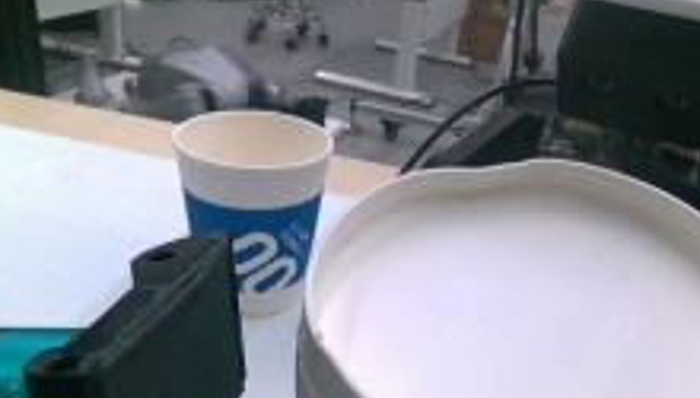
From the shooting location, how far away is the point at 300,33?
3.555m

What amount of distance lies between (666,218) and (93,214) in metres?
0.421

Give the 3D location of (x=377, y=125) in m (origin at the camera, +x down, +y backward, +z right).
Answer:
(-0.255, -2.497, 0.105)

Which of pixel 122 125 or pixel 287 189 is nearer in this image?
pixel 287 189

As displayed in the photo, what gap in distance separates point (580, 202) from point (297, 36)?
3.518 metres

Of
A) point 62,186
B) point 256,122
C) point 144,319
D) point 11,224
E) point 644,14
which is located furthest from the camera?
point 62,186

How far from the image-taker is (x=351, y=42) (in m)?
3.589

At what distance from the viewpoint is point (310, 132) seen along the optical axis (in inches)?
15.18

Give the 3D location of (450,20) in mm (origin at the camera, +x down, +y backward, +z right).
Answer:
(-809, -3209, 468)

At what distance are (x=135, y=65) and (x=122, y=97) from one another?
588 mm

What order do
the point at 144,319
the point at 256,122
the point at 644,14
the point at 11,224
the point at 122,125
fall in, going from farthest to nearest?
the point at 122,125 > the point at 11,224 > the point at 256,122 > the point at 644,14 > the point at 144,319

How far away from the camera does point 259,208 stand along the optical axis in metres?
0.343

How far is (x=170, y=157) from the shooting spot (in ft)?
1.893

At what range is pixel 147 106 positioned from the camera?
200.0 centimetres

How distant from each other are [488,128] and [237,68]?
1.982 meters

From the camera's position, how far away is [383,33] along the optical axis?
3.851m

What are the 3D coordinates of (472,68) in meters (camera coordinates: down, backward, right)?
(-0.643, -3.452, 0.617)

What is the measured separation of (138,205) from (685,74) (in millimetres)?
397

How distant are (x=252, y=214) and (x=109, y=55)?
9.001 ft

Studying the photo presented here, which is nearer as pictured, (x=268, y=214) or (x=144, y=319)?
(x=144, y=319)

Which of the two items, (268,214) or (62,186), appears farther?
(62,186)

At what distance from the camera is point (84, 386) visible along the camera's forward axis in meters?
0.069

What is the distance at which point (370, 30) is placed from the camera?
3871 millimetres
